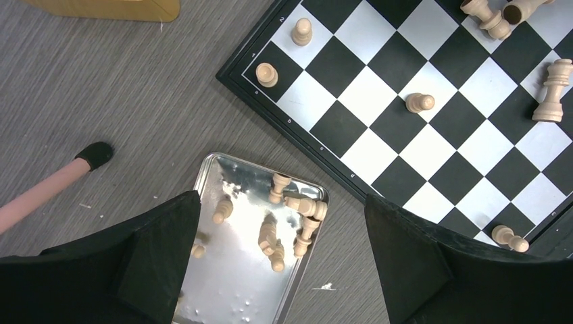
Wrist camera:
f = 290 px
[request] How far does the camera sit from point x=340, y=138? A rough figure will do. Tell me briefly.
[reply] About 245 mm from the camera.
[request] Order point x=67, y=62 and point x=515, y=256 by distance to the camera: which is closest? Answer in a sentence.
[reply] It looks like point x=515, y=256 is nearer.
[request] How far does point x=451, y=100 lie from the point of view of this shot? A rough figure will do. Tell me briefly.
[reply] Maybe 240 mm.
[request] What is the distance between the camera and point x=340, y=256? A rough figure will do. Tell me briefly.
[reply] Estimated at 287 mm.
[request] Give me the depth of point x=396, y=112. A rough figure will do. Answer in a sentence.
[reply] It's 242 mm away.
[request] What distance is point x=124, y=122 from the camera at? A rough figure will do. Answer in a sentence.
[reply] It's roughly 261 mm from the lens.
